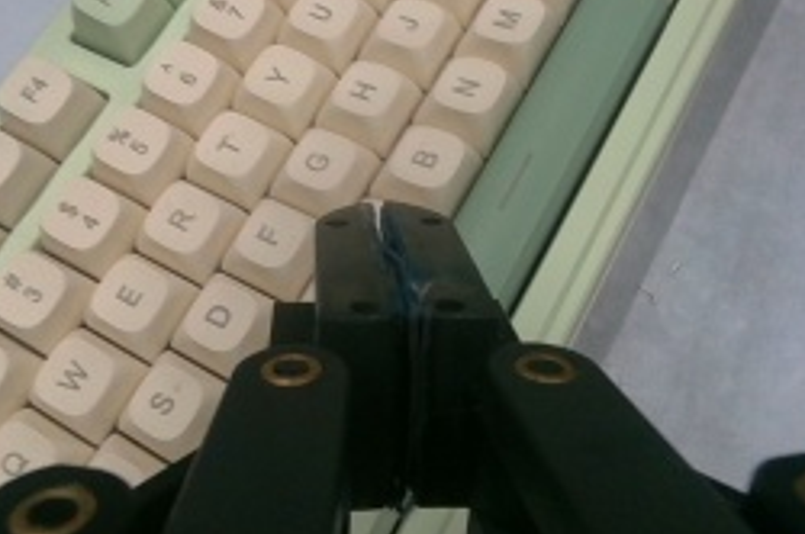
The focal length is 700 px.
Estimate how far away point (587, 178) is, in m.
0.140
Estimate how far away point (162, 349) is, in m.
0.138
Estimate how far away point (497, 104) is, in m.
0.142
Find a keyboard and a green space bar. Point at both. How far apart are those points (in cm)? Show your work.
Keyboard: pixel (281, 72), depth: about 15.1 cm
Green space bar: pixel (510, 217), depth: about 13.3 cm
Offset in the image plane: about 5.6 cm
Depth offset = 15.1 - 13.3 = 1.8 cm
Distance = sqrt(offset in the image plane^2 + depth offset^2) = sqrt(5.6^2 + 1.8^2) = 5.9 cm
